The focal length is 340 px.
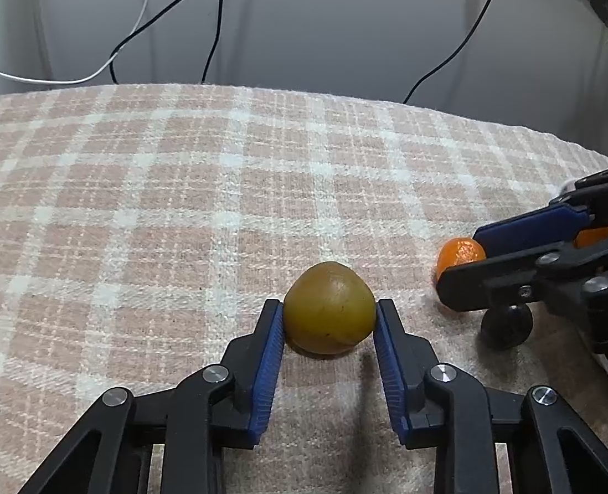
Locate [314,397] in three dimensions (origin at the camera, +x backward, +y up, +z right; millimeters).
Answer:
(-116, -55, 3)

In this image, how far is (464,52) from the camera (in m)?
0.344

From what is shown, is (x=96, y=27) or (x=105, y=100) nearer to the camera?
(x=105, y=100)

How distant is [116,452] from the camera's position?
0.171ft

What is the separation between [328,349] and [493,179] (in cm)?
17.4

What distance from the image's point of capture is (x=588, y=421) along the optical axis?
11.3 centimetres

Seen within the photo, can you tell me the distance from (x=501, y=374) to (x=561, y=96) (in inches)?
20.06

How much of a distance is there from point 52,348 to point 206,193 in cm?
10.0

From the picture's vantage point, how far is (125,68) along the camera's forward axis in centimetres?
32.7

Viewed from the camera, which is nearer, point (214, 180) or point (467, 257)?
point (467, 257)

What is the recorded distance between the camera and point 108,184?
14.9 cm

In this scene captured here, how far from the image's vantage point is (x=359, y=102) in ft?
0.746

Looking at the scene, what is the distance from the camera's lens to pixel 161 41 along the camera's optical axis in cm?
31.0

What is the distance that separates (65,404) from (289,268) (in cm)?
10.9

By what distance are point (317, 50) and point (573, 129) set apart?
0.488m

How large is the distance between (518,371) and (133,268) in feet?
0.588

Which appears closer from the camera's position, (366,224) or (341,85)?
(366,224)

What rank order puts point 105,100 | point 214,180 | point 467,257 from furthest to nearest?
point 105,100 > point 214,180 > point 467,257

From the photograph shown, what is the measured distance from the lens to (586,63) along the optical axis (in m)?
0.330

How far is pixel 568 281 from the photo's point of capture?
7.5 cm

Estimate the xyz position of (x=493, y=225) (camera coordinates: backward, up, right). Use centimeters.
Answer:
(-14.6, 0.9, 9.1)

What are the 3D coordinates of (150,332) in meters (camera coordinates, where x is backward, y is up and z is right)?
(-0.117, -0.033, -0.058)

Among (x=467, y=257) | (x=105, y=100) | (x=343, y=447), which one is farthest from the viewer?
(x=105, y=100)
